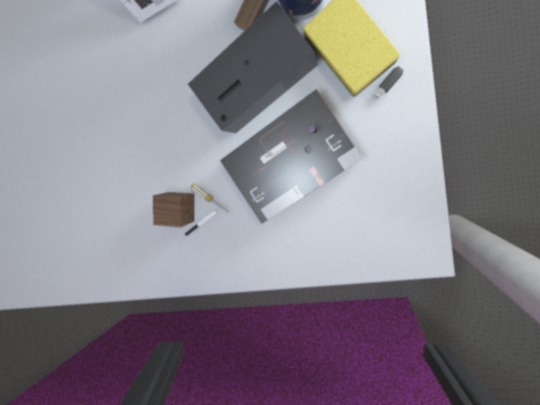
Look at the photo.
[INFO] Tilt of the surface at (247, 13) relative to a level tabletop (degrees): 0°
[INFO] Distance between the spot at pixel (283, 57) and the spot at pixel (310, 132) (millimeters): 98 mm
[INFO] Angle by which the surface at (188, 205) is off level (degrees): 90°
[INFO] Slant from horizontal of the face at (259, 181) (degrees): 0°
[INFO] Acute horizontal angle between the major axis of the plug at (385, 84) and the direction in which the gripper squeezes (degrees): 51°
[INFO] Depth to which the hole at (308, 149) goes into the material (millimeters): 10 mm
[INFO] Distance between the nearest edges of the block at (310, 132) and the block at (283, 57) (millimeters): 26 mm
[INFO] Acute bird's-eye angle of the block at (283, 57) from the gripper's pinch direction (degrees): 38°
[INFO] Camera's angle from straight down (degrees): 16°
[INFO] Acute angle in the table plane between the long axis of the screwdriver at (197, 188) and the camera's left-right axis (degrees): 35°
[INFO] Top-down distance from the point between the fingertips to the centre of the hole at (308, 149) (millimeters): 78 mm
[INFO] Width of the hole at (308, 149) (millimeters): 11 mm
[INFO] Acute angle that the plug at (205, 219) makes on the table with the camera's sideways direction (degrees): 37°
